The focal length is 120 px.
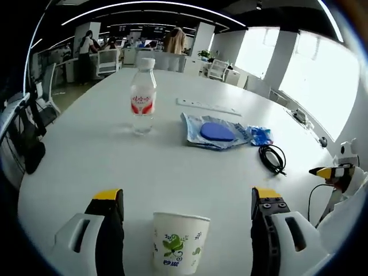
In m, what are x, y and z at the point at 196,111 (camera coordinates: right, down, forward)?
(0.032, -0.089, 0.430)

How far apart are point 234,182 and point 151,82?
0.26 m

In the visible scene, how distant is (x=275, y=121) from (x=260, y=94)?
0.91 m

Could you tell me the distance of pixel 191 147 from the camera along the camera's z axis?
291mm

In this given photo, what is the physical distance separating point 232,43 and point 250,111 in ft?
16.79

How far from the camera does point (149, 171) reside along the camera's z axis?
0.710 feet

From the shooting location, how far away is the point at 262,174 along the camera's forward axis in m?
0.27

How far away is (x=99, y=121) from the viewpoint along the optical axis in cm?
27.9

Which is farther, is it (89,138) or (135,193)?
(89,138)

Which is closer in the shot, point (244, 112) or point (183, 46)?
point (244, 112)

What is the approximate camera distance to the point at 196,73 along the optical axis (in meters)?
2.88

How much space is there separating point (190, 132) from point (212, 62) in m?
3.18

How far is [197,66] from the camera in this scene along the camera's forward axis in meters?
2.77

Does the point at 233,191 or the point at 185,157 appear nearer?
the point at 233,191

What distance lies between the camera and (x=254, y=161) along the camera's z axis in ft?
0.98

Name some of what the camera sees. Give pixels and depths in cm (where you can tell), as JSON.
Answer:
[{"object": "paper cup", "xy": [179, 243]}, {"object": "water bottle", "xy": [142, 96]}, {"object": "small blue packet", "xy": [260, 135], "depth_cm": 39.3}, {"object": "coiled black cable", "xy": [272, 157]}, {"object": "white table", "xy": [86, 173], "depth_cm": 16.8}, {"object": "long white strip", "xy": [208, 106], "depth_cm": 48.3}]

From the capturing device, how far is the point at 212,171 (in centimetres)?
24.8

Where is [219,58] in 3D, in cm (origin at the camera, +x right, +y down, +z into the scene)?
(153.0, -375.6, 481.1)
